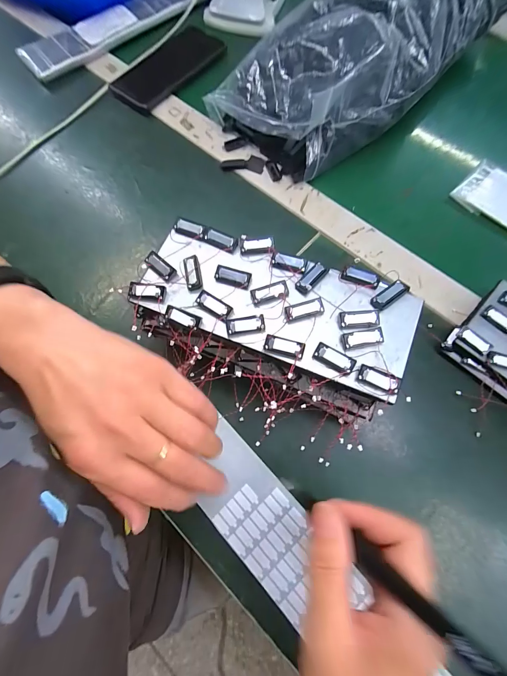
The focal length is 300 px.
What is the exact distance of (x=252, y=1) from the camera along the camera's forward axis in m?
0.414

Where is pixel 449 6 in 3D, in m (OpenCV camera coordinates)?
(0.218, -0.370, 0.338)

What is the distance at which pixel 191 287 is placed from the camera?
0.744 ft

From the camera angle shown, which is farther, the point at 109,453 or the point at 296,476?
the point at 296,476

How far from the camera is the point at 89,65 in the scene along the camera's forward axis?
416 mm

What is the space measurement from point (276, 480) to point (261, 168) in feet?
1.104

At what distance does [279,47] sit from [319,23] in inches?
1.83

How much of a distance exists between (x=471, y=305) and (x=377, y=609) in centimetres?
26.5

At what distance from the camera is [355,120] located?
0.317 meters

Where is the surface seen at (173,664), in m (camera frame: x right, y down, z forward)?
(-0.208, 0.853, 0.792)

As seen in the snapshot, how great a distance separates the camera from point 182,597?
41.5cm

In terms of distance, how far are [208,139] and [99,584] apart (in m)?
0.455

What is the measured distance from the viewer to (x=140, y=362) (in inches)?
7.34

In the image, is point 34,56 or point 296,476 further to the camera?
point 34,56

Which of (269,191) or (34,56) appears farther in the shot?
(34,56)

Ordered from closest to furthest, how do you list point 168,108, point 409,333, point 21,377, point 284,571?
point 21,377 < point 409,333 < point 284,571 < point 168,108

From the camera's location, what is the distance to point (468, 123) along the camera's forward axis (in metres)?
0.380

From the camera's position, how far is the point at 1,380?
27.1 centimetres

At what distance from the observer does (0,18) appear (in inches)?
19.50

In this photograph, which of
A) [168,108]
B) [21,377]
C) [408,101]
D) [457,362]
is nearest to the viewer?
[21,377]

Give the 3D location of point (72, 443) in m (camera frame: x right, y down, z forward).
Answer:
(-0.095, 0.056, 0.159)

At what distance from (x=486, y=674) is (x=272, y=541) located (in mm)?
150

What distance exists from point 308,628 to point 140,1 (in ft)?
2.370
